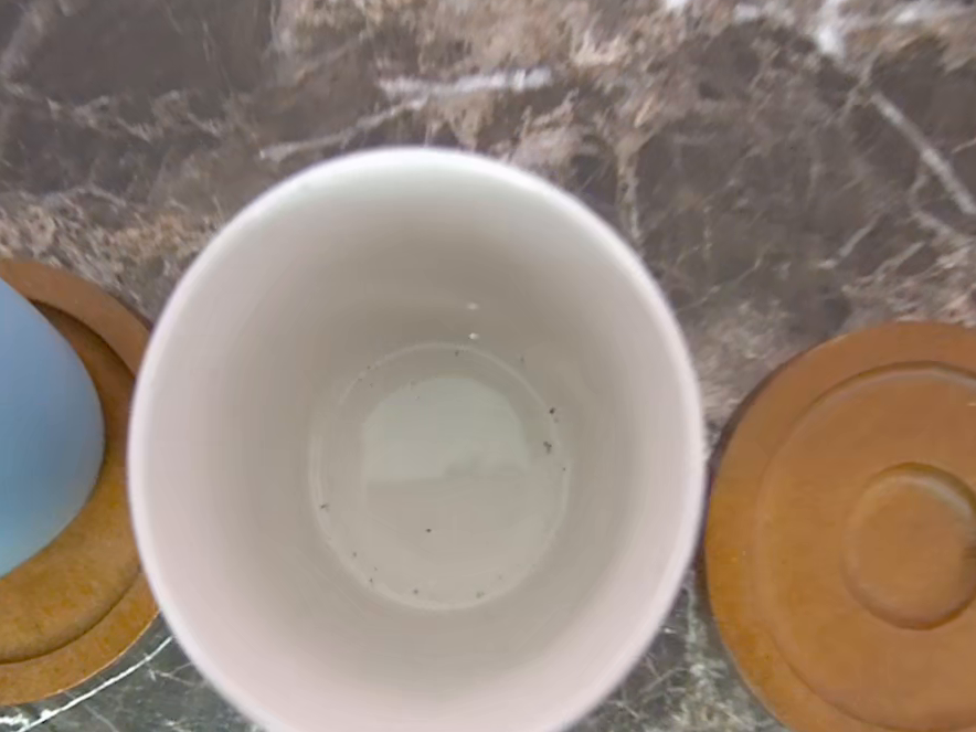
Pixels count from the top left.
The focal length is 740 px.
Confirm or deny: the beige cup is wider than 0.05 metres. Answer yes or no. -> yes
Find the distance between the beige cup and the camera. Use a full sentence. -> The range from the camera to the beige cup is 0.198 metres.
